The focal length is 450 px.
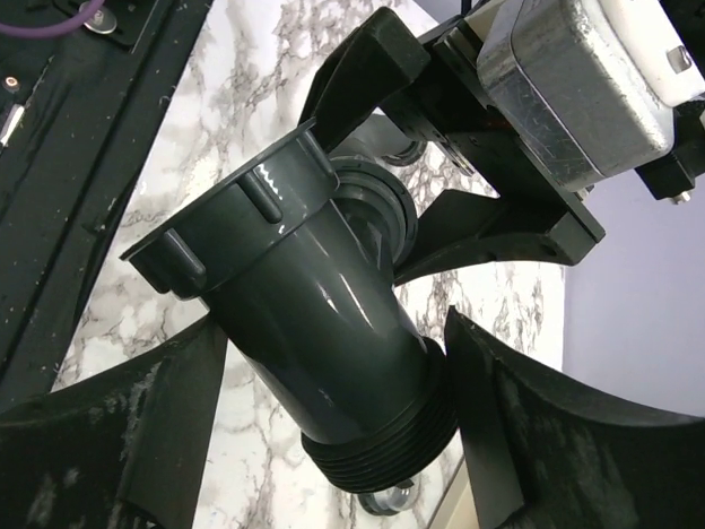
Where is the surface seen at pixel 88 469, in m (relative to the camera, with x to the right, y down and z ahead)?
(-0.042, 0.033, 0.070)

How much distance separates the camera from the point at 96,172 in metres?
0.389

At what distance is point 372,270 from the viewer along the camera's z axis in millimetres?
137

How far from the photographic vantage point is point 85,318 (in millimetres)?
361

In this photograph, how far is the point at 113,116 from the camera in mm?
405

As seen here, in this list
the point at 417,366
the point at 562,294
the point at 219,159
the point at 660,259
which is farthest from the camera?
the point at 562,294

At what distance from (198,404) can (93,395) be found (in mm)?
39

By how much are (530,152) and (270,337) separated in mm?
106

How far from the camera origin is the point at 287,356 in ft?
0.404

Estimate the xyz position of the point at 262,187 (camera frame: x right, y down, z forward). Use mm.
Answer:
(-22, -19, 110)

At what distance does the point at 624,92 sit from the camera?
0.283 ft

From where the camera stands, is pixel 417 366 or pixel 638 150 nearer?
pixel 638 150

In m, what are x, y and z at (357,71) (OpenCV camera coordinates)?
(0.002, -0.065, 0.150)

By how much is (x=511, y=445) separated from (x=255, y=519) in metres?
0.400

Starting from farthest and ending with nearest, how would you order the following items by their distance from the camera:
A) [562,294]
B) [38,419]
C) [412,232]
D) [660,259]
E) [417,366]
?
[562,294], [660,259], [412,232], [417,366], [38,419]

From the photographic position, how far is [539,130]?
0.328 ft

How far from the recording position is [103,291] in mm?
372

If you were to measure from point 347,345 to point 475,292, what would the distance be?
22.19 inches

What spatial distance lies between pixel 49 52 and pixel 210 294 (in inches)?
15.37

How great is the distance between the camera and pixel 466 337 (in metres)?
0.123

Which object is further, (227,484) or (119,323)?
(227,484)

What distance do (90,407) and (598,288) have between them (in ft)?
2.771

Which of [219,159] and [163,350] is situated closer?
[163,350]
